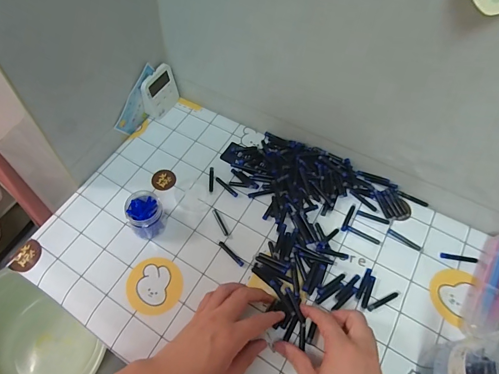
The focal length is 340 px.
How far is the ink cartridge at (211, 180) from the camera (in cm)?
55.4
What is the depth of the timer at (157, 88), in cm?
61.5
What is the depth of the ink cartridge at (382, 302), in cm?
44.4
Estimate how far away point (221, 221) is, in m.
0.50
